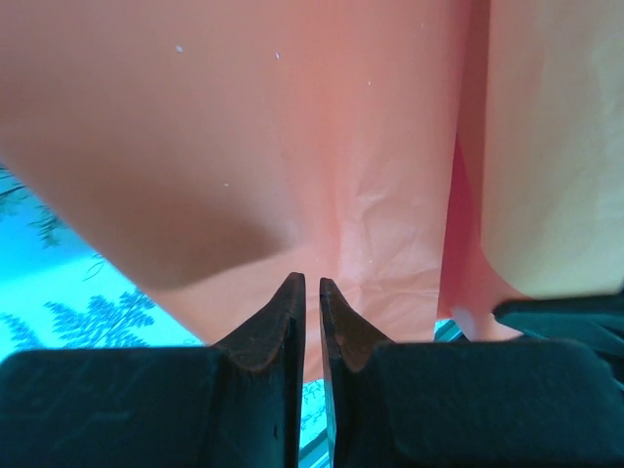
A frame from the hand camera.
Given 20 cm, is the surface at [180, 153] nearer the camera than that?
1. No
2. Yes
2
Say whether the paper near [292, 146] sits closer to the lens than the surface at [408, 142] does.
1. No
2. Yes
2
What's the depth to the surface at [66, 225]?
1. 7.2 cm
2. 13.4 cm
2
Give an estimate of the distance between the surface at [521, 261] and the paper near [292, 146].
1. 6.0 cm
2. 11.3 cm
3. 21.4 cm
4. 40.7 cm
2
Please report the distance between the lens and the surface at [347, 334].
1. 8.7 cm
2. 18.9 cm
1
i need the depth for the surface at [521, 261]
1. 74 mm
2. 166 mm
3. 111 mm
2
